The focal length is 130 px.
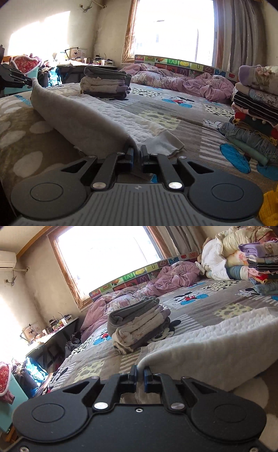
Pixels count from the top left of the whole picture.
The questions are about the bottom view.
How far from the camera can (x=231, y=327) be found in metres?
0.278

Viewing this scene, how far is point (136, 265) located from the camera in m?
1.587

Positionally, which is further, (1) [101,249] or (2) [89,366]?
(1) [101,249]

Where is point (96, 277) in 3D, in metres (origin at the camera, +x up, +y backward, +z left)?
(0.854, -1.619, 0.611)

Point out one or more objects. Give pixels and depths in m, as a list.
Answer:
- white quilted garment (208,344): 0.158 m

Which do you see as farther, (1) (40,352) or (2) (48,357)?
(2) (48,357)

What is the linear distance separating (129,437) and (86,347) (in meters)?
0.825

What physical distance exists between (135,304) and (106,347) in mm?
254

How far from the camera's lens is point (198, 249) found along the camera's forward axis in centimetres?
141.7

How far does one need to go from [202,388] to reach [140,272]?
5.723ft

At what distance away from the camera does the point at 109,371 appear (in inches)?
15.37

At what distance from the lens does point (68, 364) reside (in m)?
0.641

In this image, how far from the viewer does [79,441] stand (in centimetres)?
3.5

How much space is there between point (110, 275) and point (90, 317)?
0.661m

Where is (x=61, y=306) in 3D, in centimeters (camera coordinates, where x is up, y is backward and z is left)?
(47.2, -166.5, 117.6)

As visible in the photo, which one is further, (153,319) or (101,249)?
(101,249)

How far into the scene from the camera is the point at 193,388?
7.7 centimetres

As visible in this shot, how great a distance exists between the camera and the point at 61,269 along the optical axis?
57.33 inches
